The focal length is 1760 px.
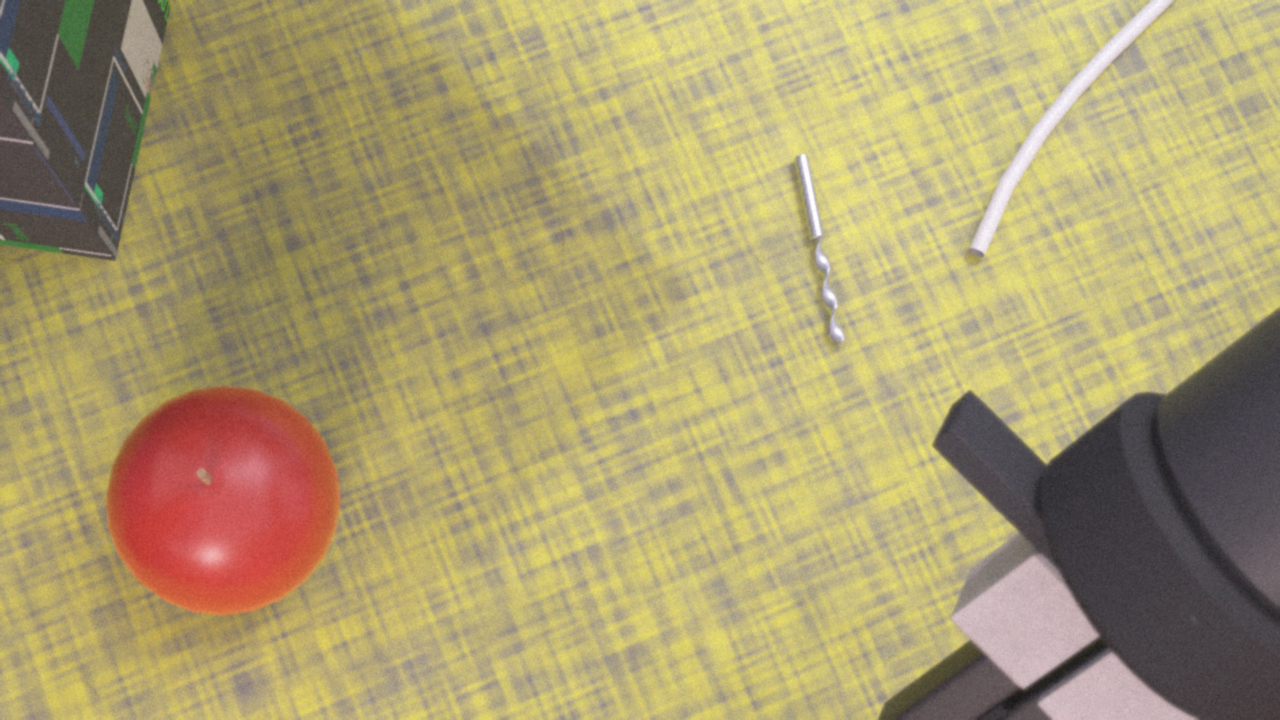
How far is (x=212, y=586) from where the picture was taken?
0.48 metres

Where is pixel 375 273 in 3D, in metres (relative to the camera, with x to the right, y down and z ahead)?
(-0.084, -0.028, 0.560)

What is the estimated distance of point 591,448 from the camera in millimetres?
550

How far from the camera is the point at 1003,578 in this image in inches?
13.64

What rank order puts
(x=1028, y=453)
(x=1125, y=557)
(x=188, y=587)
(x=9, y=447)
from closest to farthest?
(x=1125, y=557) < (x=1028, y=453) < (x=188, y=587) < (x=9, y=447)

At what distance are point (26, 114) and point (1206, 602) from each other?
1.018 ft

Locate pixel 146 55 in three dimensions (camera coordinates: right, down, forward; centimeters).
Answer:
(-15.6, -9.6, 55.5)

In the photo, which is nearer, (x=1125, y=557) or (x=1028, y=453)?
(x=1125, y=557)

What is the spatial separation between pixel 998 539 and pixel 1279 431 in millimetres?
255

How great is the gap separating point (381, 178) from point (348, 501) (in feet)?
0.35

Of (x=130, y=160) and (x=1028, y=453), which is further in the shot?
(x=130, y=160)

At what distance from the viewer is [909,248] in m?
0.57

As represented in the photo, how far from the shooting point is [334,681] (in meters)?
0.53

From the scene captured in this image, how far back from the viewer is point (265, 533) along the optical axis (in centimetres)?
48.1

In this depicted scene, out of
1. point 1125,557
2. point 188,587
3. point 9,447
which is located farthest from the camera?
point 9,447

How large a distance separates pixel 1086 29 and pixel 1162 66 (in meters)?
0.03

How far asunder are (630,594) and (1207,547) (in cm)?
25.3

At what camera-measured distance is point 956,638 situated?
21.41 inches

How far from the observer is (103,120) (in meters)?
0.52

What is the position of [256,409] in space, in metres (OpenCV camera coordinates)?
(-0.108, 0.014, 0.493)

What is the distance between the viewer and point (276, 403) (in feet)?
1.65

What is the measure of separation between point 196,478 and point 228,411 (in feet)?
0.07
